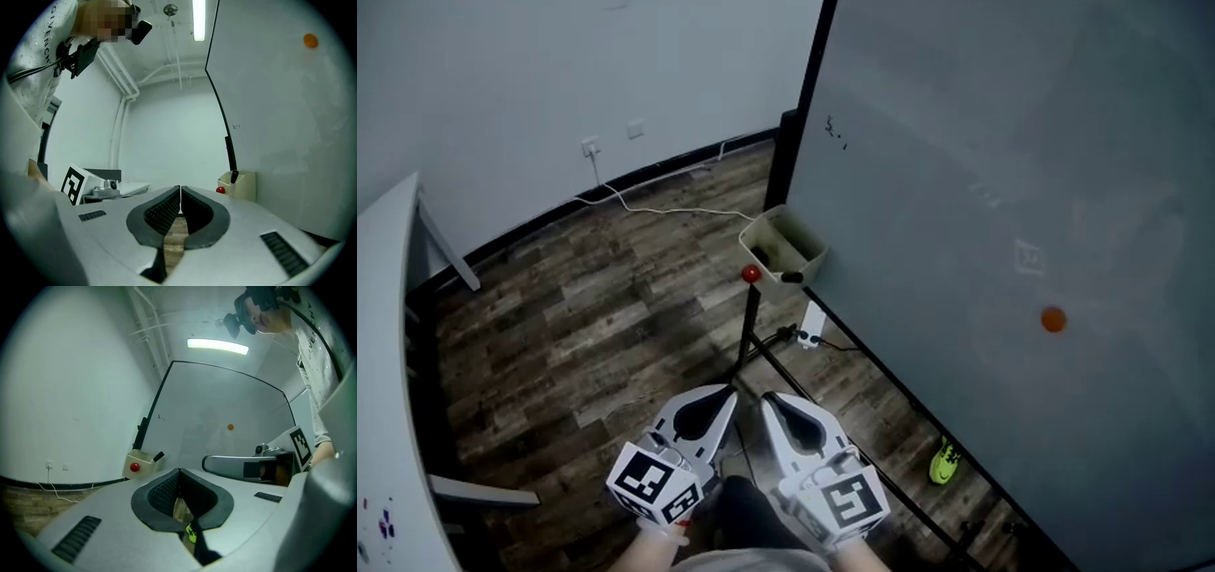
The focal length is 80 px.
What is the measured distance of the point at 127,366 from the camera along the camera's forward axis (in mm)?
1433

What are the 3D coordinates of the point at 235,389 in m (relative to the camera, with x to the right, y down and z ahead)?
(0.405, -0.277, 0.496)

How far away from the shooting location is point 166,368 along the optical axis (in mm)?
2359

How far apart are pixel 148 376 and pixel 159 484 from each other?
281.0 centimetres

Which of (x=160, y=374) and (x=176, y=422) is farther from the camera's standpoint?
(x=160, y=374)

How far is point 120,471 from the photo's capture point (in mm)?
1758

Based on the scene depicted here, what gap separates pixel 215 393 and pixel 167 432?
379 mm

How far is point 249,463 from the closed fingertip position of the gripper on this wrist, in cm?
8.5

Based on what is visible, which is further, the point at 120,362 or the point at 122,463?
the point at 122,463

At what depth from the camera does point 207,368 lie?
578mm

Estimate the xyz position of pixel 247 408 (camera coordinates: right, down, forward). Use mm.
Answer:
(440, -129, 442)

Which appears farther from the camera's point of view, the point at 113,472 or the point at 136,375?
the point at 136,375

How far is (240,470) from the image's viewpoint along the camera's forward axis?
3.27 inches

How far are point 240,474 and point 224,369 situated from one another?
80.3cm

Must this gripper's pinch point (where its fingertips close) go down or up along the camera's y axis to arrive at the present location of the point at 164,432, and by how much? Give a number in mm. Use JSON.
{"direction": "up", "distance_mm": 32}

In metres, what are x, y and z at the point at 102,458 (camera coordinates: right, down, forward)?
(-1.508, 0.597, 1.285)

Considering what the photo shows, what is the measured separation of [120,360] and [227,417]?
2.089 m

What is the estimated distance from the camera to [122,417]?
1657 millimetres

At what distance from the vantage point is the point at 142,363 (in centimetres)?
182.4

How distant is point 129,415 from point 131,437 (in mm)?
564

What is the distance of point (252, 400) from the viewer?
461 mm

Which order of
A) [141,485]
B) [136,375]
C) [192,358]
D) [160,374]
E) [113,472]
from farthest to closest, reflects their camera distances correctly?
[160,374] > [192,358] > [136,375] > [113,472] > [141,485]

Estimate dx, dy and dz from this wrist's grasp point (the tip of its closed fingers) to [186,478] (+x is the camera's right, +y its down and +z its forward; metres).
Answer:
(0.002, 0.005, -0.021)

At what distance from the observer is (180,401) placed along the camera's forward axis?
18.55 inches

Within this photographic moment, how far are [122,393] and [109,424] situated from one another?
70.8 centimetres

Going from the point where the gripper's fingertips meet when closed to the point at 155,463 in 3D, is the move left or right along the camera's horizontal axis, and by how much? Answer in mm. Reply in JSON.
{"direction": "left", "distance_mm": 88}

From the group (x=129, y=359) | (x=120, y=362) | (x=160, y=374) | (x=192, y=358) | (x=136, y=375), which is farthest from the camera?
(x=160, y=374)
